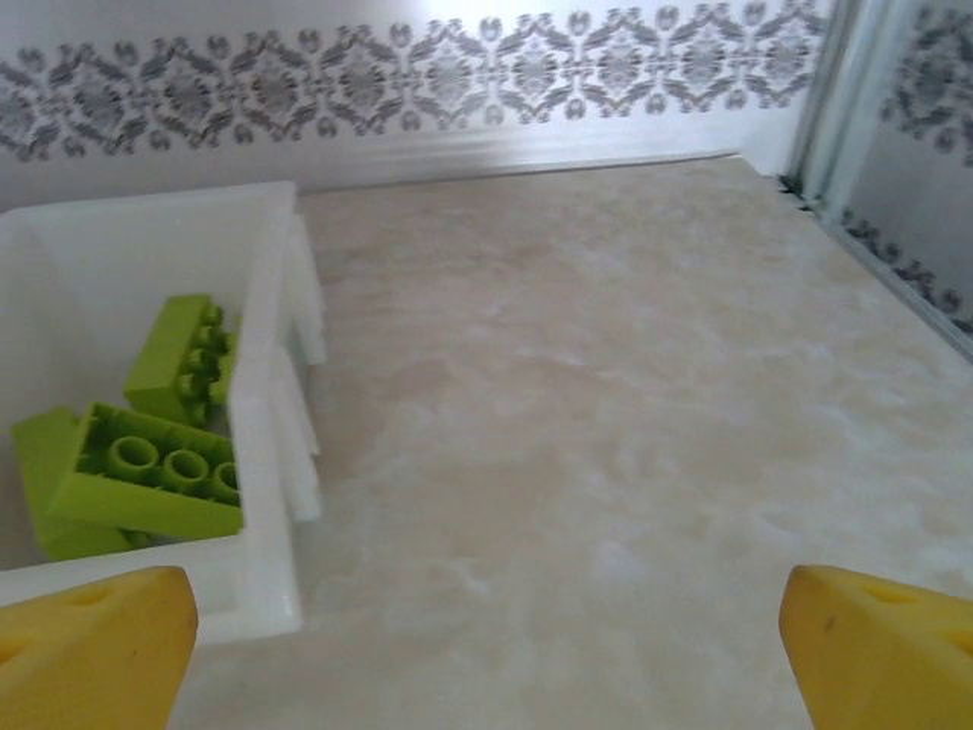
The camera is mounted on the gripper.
whats the distance gripper tips -> the white tray @ (x=291, y=380)
[millimeters] Number only. -> 115
